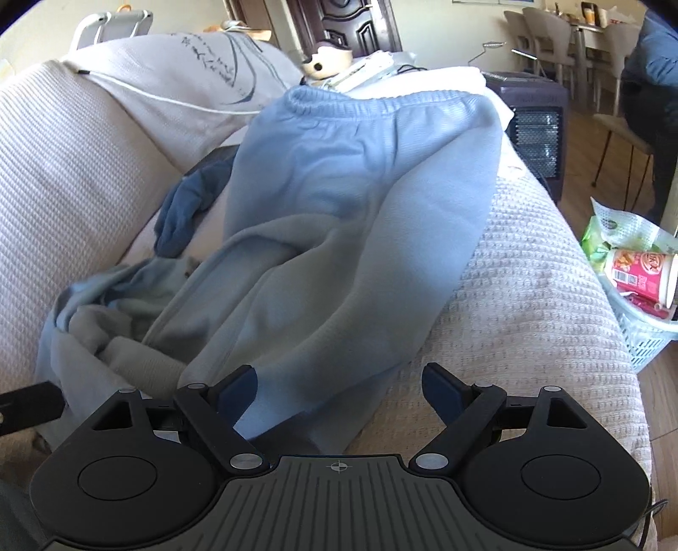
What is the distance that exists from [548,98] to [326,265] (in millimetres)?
874

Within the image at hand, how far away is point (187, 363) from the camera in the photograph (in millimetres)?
211

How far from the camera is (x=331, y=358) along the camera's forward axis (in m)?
0.161

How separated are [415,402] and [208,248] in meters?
0.312

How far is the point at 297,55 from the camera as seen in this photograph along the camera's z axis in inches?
96.83

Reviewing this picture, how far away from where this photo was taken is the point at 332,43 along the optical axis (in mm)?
1217

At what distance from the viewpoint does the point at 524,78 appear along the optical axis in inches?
24.77

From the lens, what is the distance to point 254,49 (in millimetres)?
1069

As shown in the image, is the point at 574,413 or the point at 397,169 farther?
the point at 397,169

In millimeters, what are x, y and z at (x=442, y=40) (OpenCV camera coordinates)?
(1021, -2559, 2349)

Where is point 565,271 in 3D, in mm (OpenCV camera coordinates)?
(186, -18, 216)

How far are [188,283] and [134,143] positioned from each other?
43.7 cm

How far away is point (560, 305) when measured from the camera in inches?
7.65

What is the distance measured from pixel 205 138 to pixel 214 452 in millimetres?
754

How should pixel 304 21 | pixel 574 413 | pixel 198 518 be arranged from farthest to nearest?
1. pixel 304 21
2. pixel 574 413
3. pixel 198 518

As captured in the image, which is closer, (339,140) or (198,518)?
(198,518)

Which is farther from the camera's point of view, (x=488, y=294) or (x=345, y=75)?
(x=345, y=75)

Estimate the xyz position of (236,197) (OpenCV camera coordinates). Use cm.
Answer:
(-9.9, -8.9, 27.7)

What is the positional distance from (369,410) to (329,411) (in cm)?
2.5

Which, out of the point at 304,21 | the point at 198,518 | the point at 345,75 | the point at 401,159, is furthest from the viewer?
the point at 304,21

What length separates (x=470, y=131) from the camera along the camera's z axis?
23.3cm

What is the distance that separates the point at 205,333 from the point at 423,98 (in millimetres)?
300

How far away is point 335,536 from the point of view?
1.51 inches
